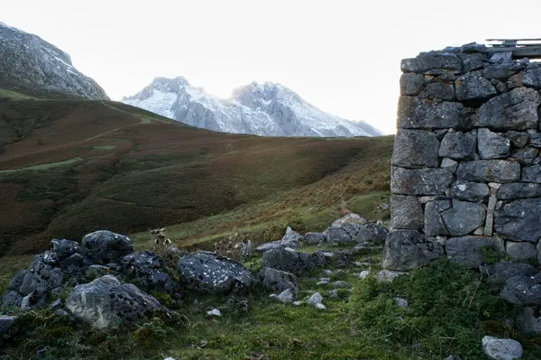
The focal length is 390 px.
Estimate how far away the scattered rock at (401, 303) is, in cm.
935.9
